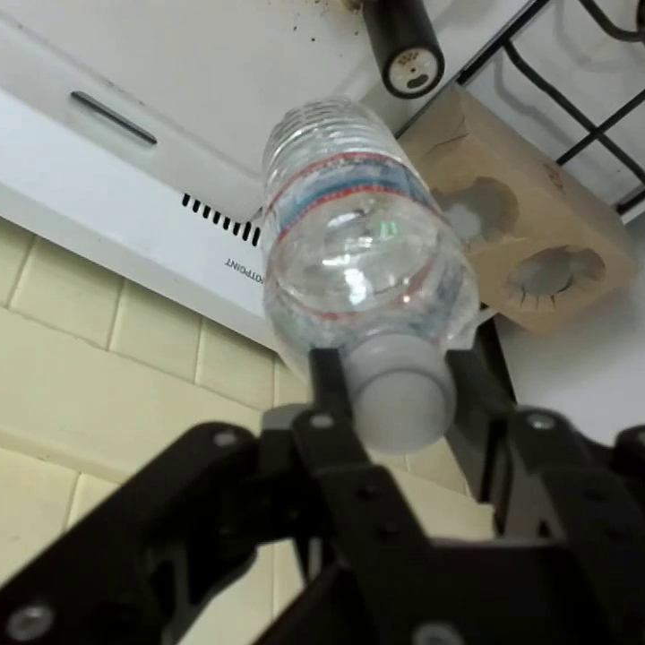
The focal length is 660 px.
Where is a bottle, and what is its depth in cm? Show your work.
Location: (370, 279)
Endpoints: (275, 333), (446, 221)
Size in pixels = √((446 - 275)² + (333 - 221)²) = 204 px
True size ≈ 5.7 cm
Distance = focal length × true size / size in pixels = 660 × 5.7 / 204 = 18.4 cm
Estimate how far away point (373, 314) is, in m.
0.168
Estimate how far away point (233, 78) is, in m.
0.496
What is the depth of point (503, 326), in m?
0.785
